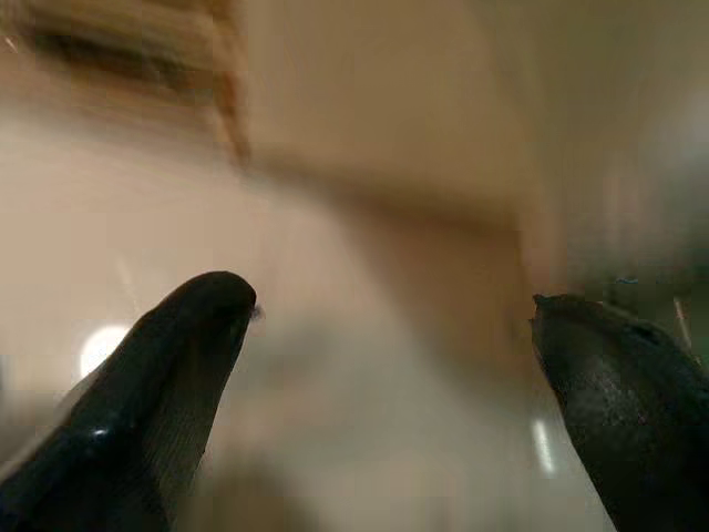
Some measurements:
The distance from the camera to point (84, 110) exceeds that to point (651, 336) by 775 millimetres.
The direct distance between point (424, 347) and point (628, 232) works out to 421 millimetres.
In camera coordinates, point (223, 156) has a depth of 863 millimetres.
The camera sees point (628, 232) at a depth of 803 millimetres.
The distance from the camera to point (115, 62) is 800 millimetres.
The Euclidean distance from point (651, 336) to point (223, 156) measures 874 millimetres.
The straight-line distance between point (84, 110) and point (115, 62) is 117 millimetres.
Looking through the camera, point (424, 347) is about 846 millimetres away.
